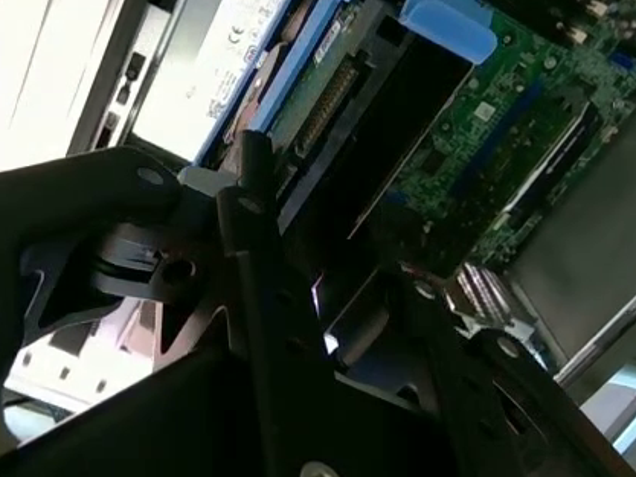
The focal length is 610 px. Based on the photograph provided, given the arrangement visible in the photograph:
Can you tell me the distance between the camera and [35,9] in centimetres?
41.9

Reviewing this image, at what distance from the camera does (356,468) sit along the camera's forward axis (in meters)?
0.070

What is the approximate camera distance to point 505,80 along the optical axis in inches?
18.08

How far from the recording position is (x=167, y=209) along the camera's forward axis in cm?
10.4

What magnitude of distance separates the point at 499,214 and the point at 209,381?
386 mm

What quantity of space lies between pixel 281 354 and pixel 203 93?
247mm

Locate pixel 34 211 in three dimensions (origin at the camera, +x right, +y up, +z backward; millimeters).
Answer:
(-41, 4, -84)

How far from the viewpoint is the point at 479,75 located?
17.91 inches

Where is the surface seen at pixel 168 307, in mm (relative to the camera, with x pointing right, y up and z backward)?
(-28, -13, -110)

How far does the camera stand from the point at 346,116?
0.132 metres

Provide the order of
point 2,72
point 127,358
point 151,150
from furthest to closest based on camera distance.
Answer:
point 127,358 → point 2,72 → point 151,150

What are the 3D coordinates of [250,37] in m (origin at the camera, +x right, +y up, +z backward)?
(-0.033, 0.099, -0.293)

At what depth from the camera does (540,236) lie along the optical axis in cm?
51.7

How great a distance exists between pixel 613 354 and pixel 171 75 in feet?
1.036

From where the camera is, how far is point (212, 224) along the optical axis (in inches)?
4.42

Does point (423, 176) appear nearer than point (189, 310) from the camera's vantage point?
No

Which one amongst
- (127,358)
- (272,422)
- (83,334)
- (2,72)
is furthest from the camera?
(127,358)

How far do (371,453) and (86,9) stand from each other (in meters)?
0.431

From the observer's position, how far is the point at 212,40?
292 mm

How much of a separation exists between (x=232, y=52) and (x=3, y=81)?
25.0 cm

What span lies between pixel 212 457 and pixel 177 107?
0.263 meters

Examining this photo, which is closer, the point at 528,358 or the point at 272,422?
the point at 272,422

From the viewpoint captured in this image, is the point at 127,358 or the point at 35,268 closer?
the point at 35,268
